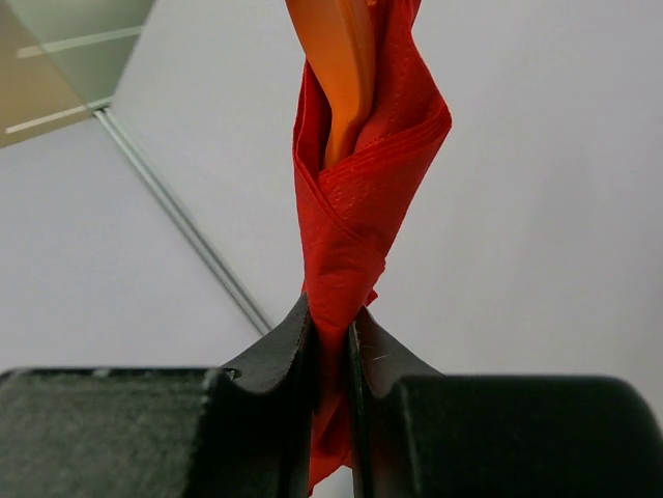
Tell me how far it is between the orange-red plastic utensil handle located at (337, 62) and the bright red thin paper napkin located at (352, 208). 30 mm
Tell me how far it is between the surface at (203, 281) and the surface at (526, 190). 628 mm
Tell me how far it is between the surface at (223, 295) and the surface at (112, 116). 413 mm
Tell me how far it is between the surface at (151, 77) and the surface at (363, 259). 723 mm
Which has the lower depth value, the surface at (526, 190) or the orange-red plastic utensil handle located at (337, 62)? the orange-red plastic utensil handle located at (337, 62)
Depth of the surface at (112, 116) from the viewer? 794 mm
